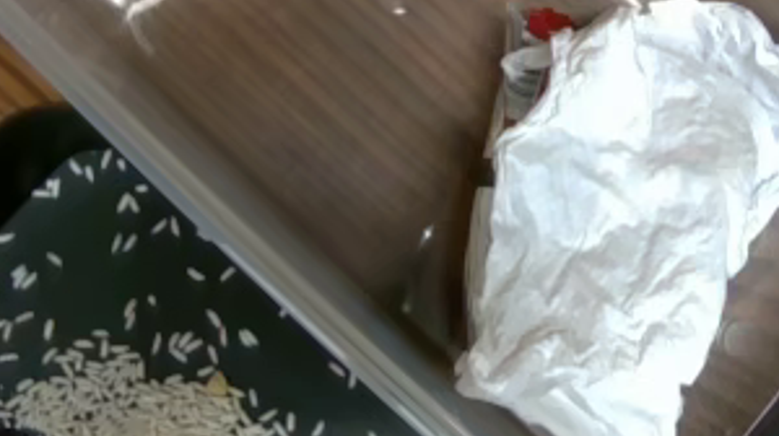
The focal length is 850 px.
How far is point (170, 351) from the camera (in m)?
0.29
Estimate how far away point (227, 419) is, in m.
0.29
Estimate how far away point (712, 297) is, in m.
0.25
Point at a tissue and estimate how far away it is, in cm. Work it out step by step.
Pixel: (658, 232)
Edges: (494, 162), (726, 285)
Span in the image = sqrt((726 - 494)^2 + (285 - 162)^2) = 263 px
Real span ≈ 7.9 cm
Distance = focal length * real span / span in the image = 850 * 7.9 / 263 = 25.5 cm
